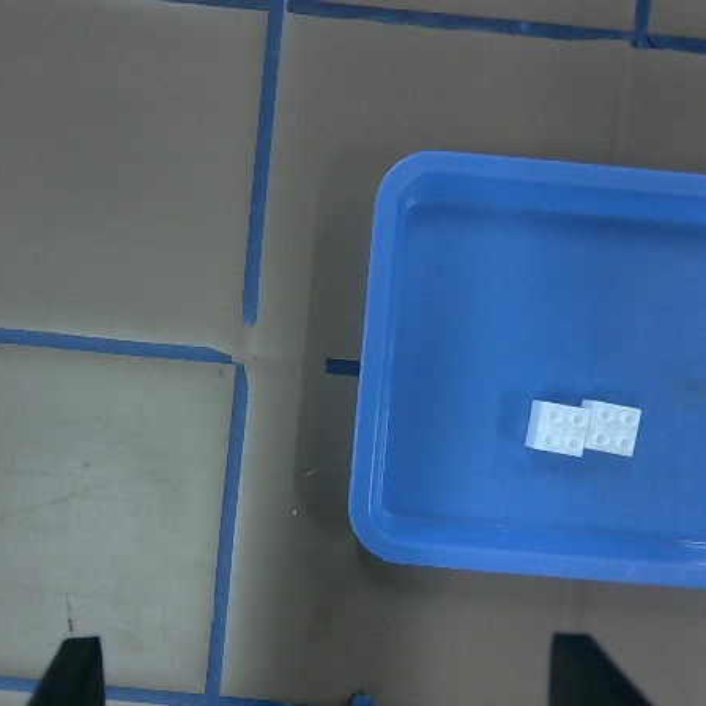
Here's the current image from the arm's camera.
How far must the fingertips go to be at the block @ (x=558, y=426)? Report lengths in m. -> Looks like 0.365 m.
